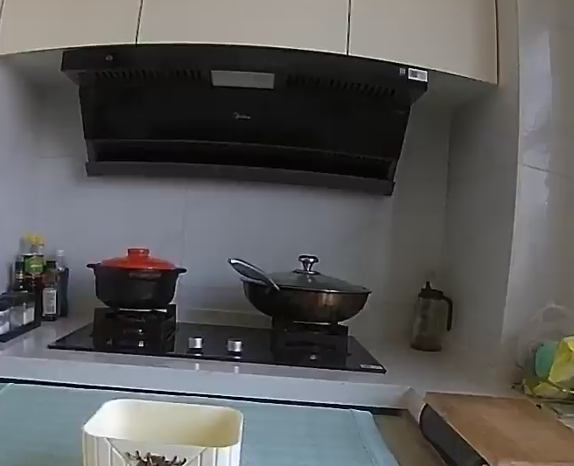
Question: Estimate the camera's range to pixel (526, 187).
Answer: ~114 cm

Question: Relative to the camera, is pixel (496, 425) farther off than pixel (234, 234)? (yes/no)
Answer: no

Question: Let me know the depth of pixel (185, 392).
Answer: ~100 cm

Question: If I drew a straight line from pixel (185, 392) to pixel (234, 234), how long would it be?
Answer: ~67 cm

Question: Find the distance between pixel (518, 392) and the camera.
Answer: ~106 cm

